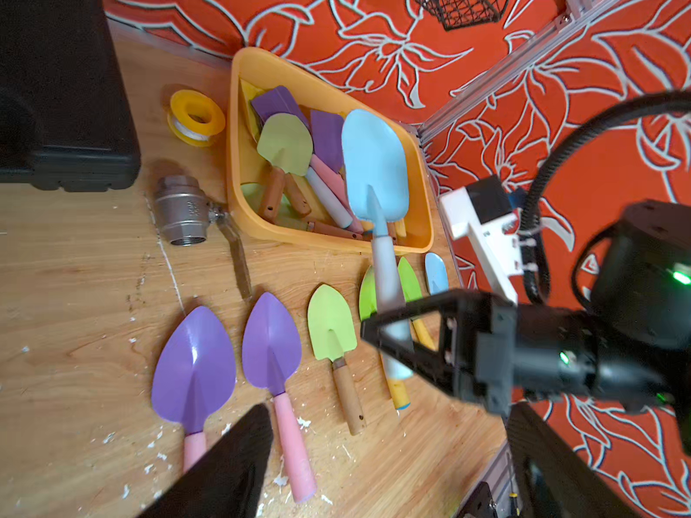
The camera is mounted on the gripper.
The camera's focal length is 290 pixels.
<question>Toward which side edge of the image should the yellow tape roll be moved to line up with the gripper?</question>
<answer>right</answer>
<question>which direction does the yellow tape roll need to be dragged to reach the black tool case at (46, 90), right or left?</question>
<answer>left</answer>
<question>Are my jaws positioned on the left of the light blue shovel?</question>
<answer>no</answer>
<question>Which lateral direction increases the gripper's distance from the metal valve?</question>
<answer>right</answer>
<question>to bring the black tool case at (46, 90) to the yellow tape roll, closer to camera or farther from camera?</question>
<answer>farther</answer>
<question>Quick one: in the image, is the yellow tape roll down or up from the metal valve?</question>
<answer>up</answer>
